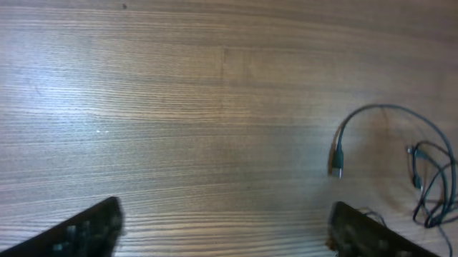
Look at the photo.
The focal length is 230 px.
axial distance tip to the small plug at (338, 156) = 0.223 meters
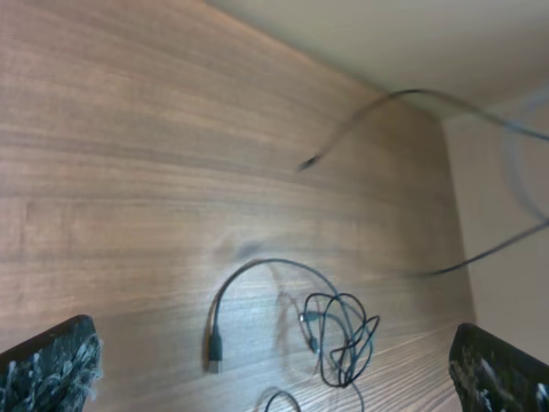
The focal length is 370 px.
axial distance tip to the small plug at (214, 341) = 0.227 meters
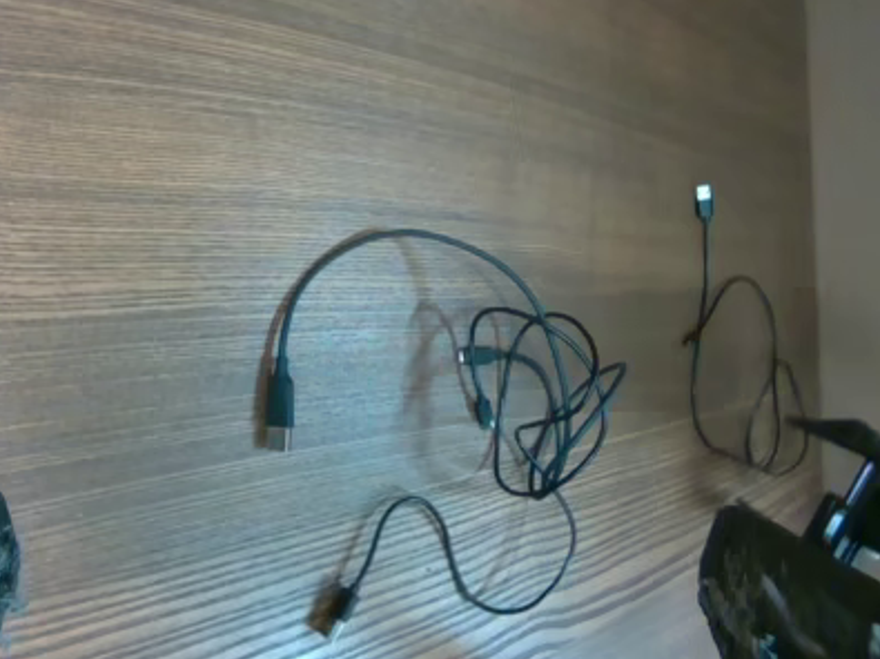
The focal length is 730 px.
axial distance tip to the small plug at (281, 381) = 0.250 meters
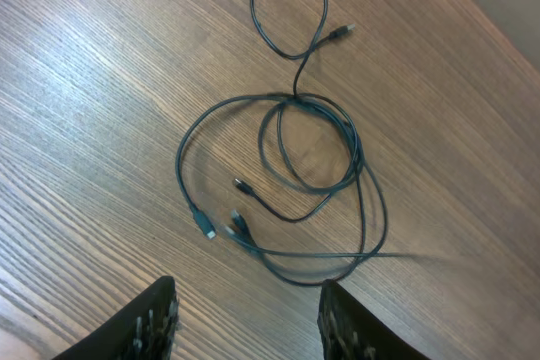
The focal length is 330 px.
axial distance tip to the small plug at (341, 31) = 0.349 meters
